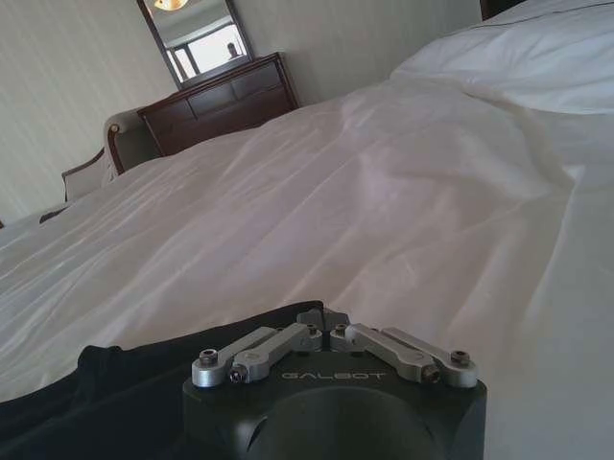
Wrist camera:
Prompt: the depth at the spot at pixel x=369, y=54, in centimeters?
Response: 301.2 centimeters

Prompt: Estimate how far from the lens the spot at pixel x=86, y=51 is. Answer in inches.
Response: 120.0 inches

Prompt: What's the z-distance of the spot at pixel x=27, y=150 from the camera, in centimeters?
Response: 341.0 centimeters

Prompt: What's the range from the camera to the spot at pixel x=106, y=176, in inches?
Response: 114.4 inches

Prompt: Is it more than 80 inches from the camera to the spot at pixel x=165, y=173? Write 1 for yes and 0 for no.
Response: 0

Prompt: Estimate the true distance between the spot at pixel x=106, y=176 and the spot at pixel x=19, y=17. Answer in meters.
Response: 1.458 meters

